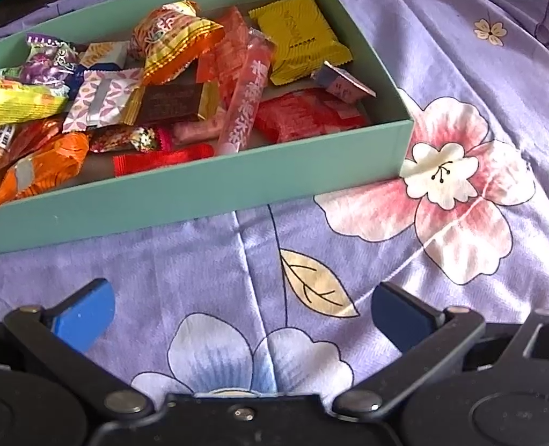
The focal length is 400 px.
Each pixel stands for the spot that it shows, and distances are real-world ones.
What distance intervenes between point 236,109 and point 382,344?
0.611 feet

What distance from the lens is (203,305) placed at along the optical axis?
9.42 inches

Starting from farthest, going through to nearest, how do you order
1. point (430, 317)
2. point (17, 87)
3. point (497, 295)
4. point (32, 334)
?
point (17, 87) > point (497, 295) > point (430, 317) > point (32, 334)

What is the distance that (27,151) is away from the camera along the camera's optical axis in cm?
27.0

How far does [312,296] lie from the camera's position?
23.7 centimetres

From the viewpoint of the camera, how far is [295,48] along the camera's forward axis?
316 mm

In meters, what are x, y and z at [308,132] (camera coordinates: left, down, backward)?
(-0.024, -0.061, -0.267)

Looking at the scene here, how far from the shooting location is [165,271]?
0.251 m

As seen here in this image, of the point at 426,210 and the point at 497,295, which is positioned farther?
the point at 426,210

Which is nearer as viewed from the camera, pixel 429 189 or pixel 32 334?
pixel 32 334

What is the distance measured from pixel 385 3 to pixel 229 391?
0.400m

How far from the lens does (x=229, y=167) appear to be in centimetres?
22.9

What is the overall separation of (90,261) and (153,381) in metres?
0.097

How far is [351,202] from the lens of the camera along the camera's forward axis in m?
0.266

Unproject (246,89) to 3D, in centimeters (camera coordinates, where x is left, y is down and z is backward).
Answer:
(2.0, -9.9, -28.4)

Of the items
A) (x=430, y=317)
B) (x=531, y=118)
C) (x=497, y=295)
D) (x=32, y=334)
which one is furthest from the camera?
(x=531, y=118)

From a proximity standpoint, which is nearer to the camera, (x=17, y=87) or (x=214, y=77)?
(x=17, y=87)

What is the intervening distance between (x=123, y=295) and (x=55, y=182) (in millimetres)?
87

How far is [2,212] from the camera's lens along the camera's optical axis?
0.220 m

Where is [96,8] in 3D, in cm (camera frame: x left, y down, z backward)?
(18.1, -21.9, -33.6)

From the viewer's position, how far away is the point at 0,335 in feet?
0.237

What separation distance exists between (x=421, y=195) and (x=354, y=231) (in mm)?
57

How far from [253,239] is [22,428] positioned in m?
0.217
